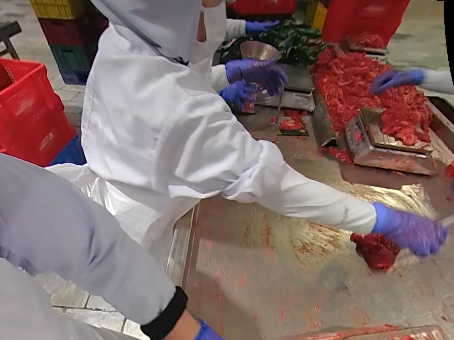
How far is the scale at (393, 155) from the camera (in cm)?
88.9
